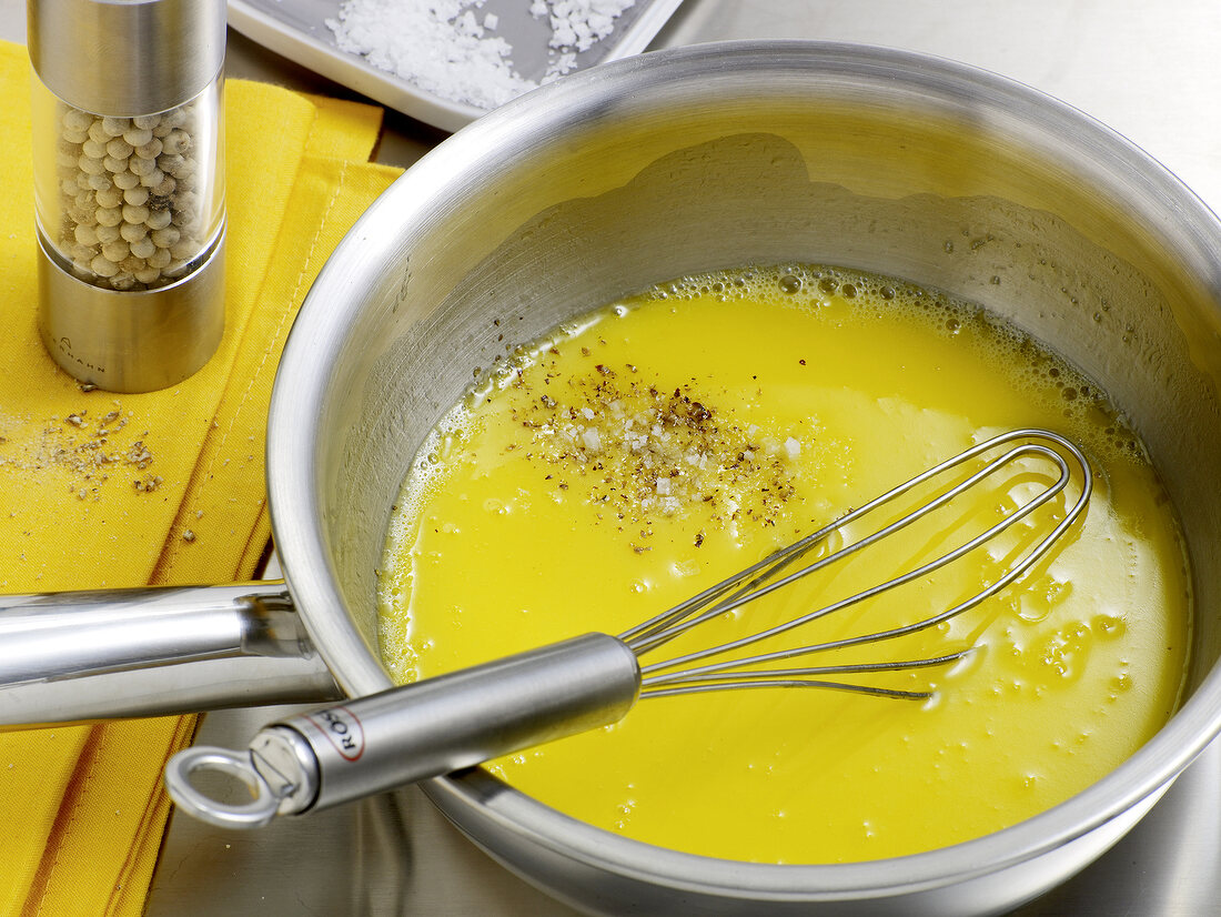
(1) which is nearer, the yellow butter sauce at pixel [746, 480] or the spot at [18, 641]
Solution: the spot at [18, 641]
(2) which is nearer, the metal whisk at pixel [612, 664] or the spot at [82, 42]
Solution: the metal whisk at pixel [612, 664]
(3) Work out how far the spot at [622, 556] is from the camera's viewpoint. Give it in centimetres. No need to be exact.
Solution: 45cm
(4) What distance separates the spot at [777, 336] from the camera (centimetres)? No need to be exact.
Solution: 49cm
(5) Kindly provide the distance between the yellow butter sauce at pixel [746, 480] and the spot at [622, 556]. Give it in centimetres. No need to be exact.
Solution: 4cm
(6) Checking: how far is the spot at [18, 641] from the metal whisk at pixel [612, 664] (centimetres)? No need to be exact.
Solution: 11cm
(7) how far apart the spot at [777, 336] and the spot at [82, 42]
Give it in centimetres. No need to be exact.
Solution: 18cm
